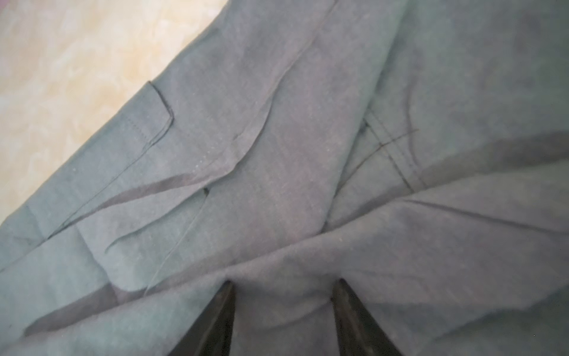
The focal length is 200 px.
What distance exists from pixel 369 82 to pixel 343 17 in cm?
3.5

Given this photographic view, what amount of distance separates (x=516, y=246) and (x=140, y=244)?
0.179m

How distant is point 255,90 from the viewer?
4.29 inches

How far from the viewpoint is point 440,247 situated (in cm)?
8.2

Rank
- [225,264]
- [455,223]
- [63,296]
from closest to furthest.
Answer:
[455,223], [225,264], [63,296]

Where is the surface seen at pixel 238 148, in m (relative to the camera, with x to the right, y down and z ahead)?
(-0.024, -0.015, 0.107)

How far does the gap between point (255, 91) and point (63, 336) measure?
0.554ft

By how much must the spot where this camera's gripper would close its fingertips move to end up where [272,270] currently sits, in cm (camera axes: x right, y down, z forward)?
(-0.4, -1.1, -0.3)

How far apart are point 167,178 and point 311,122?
8.7cm

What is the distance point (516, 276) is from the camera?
7.5cm

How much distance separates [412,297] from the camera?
3.25 inches

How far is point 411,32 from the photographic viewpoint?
96mm

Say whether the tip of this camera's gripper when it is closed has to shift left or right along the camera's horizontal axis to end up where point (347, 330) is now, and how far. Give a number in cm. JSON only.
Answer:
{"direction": "right", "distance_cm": 2.5}

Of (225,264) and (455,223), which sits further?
(225,264)

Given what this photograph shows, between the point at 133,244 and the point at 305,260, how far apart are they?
10.2 cm

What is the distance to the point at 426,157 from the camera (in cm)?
8.9

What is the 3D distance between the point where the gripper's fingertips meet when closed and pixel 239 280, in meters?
0.020

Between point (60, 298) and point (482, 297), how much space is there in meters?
0.229

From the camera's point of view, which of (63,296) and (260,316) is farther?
(63,296)

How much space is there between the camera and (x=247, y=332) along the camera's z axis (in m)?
0.097

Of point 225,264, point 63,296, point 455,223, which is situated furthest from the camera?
point 63,296

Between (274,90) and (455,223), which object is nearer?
(455,223)

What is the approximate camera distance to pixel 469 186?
0.267 ft

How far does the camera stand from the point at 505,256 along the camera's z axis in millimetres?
77

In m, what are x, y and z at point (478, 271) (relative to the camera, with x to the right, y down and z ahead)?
(0.078, 0.034, 0.079)

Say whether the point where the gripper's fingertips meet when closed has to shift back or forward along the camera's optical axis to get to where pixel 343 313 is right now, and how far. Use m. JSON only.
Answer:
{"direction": "back", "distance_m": 0.018}

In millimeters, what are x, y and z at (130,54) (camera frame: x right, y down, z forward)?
(-108, -83, 141)
